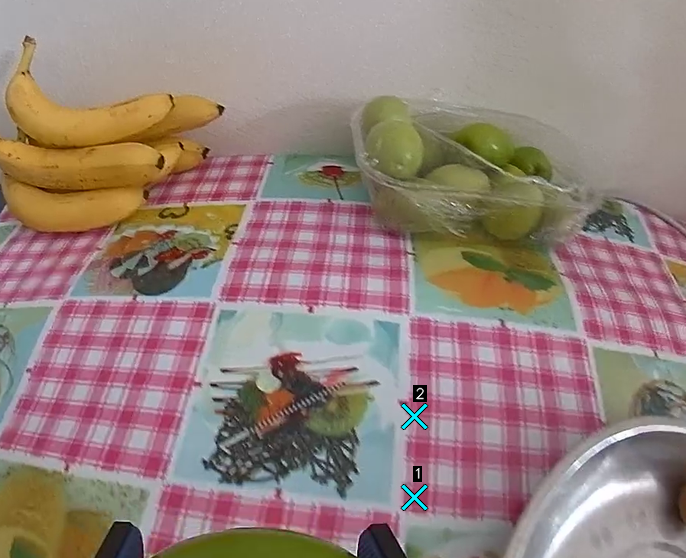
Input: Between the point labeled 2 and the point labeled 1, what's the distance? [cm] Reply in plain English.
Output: The estimated distance from the point labeled 1 to the point labeled 2 is 4.6 cm.
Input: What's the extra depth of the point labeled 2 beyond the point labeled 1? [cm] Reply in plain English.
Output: Depth-wise, the point labeled 2 exceeds the point labeled 1 by 3.3 cm.
